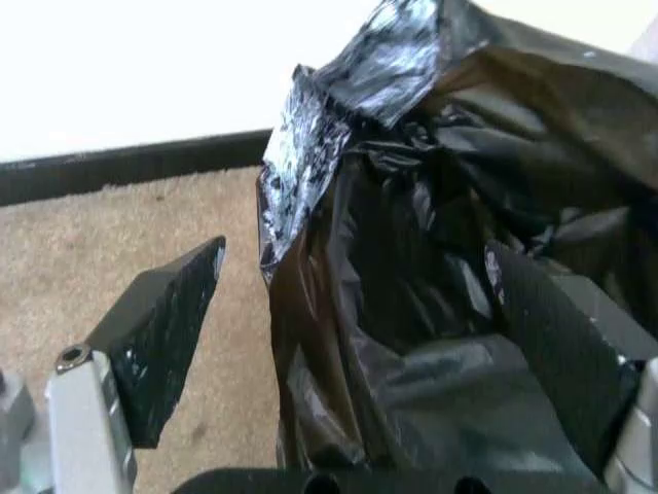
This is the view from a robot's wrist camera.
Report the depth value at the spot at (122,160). 483mm
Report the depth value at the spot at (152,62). 419mm
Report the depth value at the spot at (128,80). 423mm
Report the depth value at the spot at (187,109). 472mm
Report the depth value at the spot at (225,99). 478mm
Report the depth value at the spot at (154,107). 455mm
